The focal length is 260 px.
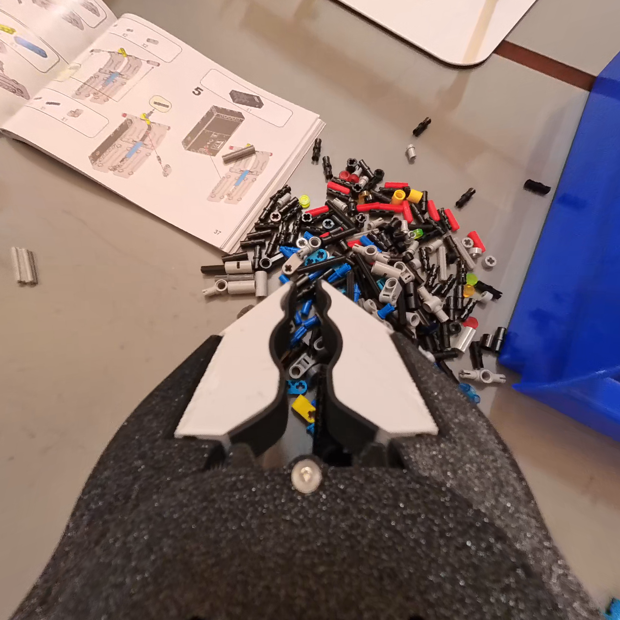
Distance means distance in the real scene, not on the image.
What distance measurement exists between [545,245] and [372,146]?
13.4 centimetres

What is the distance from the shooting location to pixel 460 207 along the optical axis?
0.597ft

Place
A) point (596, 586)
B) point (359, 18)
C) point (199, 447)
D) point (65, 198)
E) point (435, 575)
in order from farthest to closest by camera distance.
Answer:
point (359, 18) > point (65, 198) > point (596, 586) > point (199, 447) > point (435, 575)

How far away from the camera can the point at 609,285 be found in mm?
103

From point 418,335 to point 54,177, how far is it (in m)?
0.261

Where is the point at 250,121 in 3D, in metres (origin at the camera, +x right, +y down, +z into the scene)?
(-0.043, -0.137, 0.190)

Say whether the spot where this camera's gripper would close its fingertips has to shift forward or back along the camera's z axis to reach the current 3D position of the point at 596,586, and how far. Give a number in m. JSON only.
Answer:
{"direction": "back", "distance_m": 0.022}

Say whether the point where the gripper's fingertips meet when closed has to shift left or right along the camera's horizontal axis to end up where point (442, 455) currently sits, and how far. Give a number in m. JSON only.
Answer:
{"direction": "right", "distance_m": 0.031}

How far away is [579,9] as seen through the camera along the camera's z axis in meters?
0.238

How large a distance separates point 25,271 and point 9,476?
0.370ft

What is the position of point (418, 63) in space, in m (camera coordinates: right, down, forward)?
(0.090, -0.204, 0.215)

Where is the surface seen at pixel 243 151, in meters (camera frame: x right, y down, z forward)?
(-0.046, -0.109, 0.180)

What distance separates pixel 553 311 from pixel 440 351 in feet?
0.180

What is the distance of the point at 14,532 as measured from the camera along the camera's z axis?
128 millimetres

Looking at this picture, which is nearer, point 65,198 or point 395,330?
point 395,330

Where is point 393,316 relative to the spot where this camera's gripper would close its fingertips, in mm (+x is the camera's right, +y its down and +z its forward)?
(50, 19, 0)

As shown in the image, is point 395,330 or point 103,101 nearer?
point 395,330

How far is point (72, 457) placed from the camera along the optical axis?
13.7 centimetres

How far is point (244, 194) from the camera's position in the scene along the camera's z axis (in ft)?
0.569

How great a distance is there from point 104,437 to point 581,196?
0.303 meters

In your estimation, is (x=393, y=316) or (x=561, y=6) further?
(x=561, y=6)

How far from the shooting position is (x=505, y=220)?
0.595ft

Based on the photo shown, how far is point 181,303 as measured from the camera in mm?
159

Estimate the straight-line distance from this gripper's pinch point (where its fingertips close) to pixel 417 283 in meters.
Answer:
0.069

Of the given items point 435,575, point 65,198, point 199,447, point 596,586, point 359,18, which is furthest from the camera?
point 359,18

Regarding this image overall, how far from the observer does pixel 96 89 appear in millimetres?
178

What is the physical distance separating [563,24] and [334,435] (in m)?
0.397
